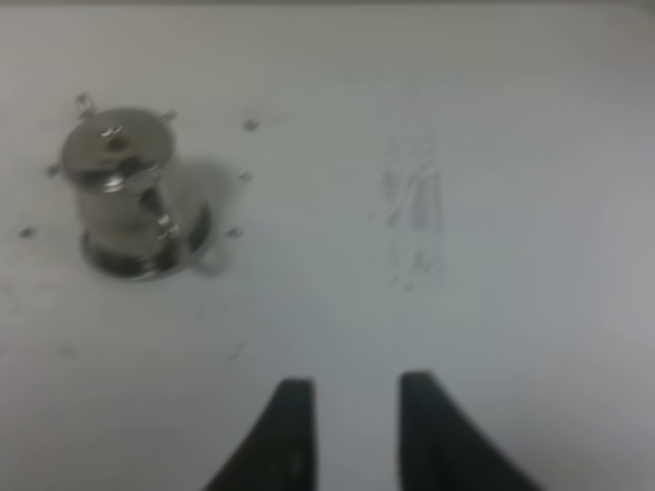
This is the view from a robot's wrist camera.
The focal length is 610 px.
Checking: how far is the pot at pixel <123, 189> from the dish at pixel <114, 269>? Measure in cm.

8.2 cm

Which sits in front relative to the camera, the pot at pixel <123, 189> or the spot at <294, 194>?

The pot at pixel <123, 189>

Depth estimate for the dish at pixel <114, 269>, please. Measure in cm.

44.7 cm

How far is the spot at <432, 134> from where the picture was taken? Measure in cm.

54.1 cm

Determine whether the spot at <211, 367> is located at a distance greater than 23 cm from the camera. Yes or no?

Yes

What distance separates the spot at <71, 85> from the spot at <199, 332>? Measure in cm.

32.2 cm

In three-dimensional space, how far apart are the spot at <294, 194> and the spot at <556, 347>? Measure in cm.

22.7 cm

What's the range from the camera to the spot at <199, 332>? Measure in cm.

42.0 cm

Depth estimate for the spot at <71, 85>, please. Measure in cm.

60.0 cm

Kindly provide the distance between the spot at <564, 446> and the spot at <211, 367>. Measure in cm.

22.0 cm

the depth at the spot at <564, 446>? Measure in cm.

36.2 cm

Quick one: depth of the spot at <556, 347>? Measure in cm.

40.3 cm

